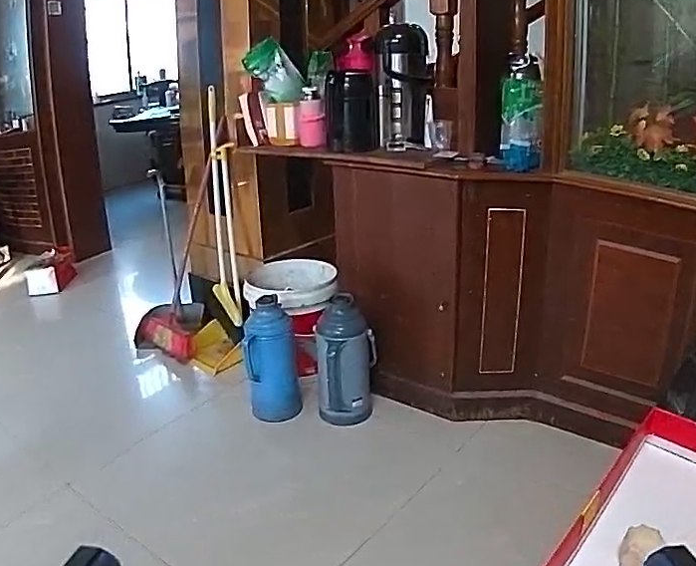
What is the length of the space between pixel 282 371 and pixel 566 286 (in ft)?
2.69

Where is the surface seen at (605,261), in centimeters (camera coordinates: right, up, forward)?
(65.1, 6.9, 146.3)

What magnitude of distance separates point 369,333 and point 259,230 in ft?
2.10

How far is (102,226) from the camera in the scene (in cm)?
349.8

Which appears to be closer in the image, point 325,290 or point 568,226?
point 568,226

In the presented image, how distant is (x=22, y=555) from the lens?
1.24 metres

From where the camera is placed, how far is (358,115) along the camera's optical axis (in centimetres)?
169.7

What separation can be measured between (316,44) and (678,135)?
4.185ft

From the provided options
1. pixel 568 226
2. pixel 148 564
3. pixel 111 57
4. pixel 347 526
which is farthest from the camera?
pixel 111 57

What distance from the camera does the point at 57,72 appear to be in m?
3.05

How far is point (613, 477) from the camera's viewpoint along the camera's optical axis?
13.03 inches

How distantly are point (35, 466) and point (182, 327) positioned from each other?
79.0 cm

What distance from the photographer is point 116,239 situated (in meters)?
3.77

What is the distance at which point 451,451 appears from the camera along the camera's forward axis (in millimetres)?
1589

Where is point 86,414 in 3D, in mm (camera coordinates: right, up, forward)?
(-861, -402, 1841)

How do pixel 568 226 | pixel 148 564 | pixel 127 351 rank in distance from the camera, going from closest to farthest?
pixel 148 564 → pixel 568 226 → pixel 127 351

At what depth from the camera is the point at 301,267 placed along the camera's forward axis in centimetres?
201.0

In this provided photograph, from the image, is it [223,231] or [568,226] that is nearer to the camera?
[568,226]

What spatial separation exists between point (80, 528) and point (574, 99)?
1656 mm

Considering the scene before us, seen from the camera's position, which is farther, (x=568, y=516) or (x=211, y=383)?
(x=211, y=383)

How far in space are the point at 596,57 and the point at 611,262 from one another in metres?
0.54

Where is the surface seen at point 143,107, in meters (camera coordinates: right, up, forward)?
(-1.658, 1.474, 4.690)

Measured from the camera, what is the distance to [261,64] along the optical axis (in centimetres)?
182.1
